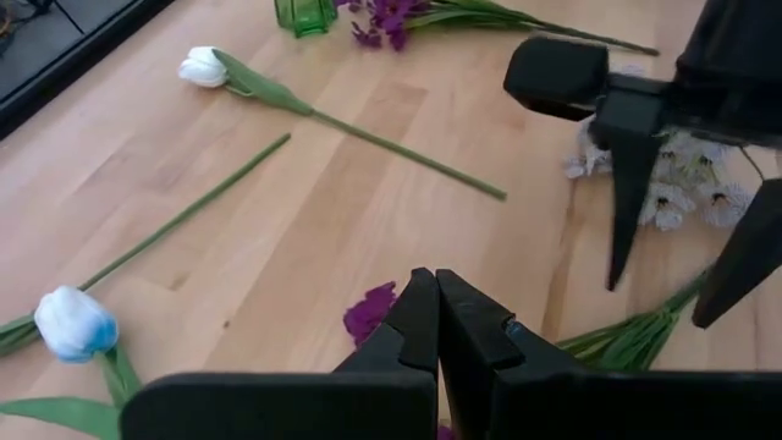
Which of the green vase or the purple flower near (364,315) could a straight wire from the camera reach only using the longer length?
the green vase
Would a student be correct in claiming the camera is closer to the purple flower near (364,315) than to the green vase?
yes
Scanning the gripper right-to-left across the camera view, does it line up with the green vase before or after crossing where it is now?
after
If I widen the canvas only on the side opposite where the green vase lies relative to the gripper, do I extend the left or right edge?
right
